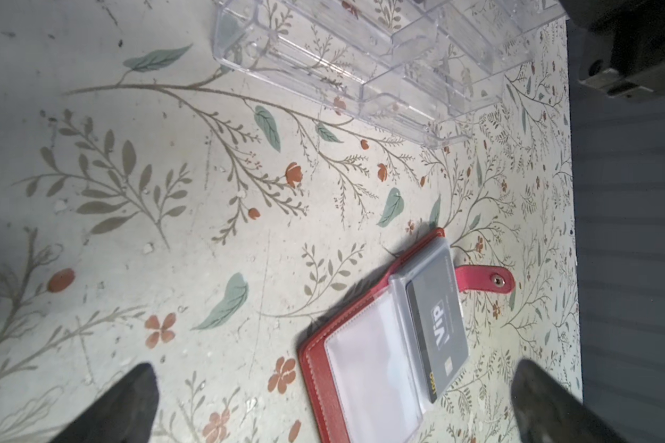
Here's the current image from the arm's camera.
If I wanted my jaws lined up with the red card holder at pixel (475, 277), how far would I slide sideways? Round it.
12 centimeters right.
How far back from the lens is the red card holder? Round it.
About 30 centimeters.
